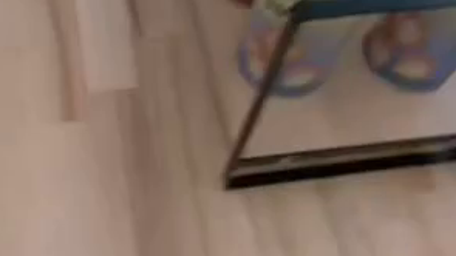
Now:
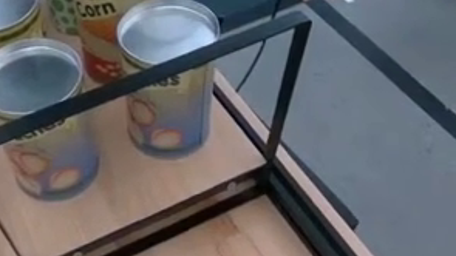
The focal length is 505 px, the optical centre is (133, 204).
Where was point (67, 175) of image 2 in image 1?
[305, 74]
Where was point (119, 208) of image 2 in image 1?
[337, 126]
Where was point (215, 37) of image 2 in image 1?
out of view
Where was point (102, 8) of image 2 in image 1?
out of view
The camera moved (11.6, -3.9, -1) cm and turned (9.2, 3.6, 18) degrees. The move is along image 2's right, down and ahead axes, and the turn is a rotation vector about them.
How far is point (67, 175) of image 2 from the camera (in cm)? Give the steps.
In image 1: (305, 74)
Lens distortion: small
With the camera's turn undone = (305, 74) rotated by (-9.2, -3.6, -18) degrees = (232, 119)
Disparity in x = 232 - 67 = 165 px
Pixels from centre = 232 - 133 = 99 px
Depth = (focal length · move right - pixels from centre · move ahead) / disparity = (505 · 11.6 - 99 · (-1)) / 165 = (5858 - (-99)) / 165 = 5957 / 165 = 36.1 cm
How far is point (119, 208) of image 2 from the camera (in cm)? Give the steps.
In image 1: (337, 126)
Lens distortion: small
With the camera's turn undone = (337, 126) rotated by (-9.2, -3.6, -18) degrees = (278, 155)
Disparity in x = 278 - 119 = 159 px
Pixels from centre = 278 - 133 = 145 px
Depth = (focal length · move right - pixels from centre · move ahead) / disparity = (505 · 11.6 - 145 · (-1)) / 159 = (5858 - (-145)) / 159 = 6003 / 159 = 37.8 cm
